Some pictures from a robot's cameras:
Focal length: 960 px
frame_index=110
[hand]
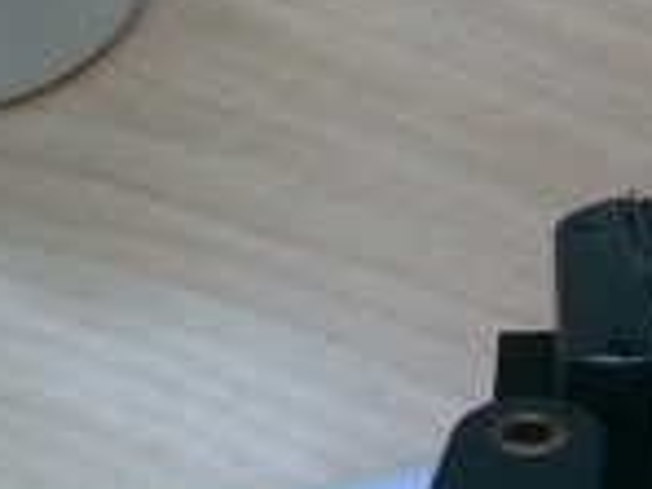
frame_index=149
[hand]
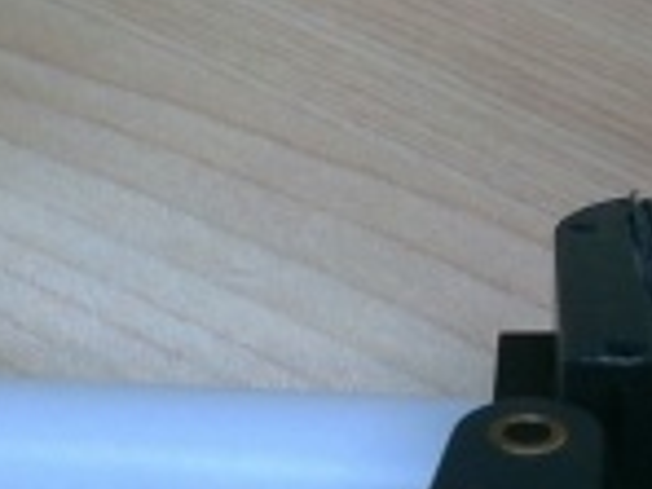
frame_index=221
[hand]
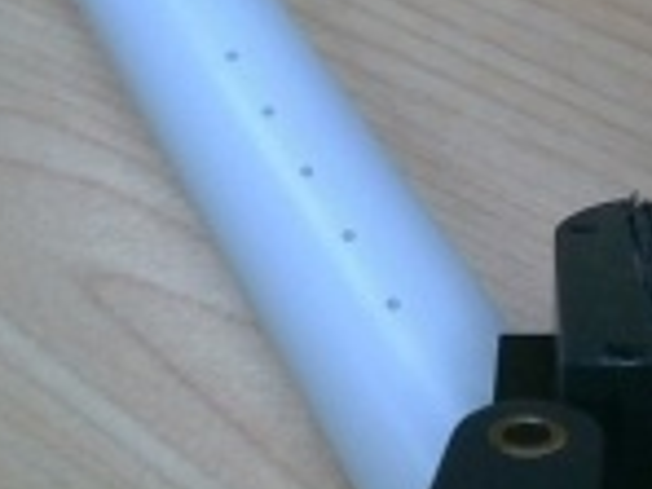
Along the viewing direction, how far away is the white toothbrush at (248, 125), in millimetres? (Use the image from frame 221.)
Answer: 134
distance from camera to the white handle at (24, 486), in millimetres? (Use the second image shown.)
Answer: 115
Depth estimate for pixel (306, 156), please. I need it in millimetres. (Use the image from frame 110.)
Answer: 197
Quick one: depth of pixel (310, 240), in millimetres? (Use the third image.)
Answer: 125
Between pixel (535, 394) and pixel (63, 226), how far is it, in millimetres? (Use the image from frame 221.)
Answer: 86
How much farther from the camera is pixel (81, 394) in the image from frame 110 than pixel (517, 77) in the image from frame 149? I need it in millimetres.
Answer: 24
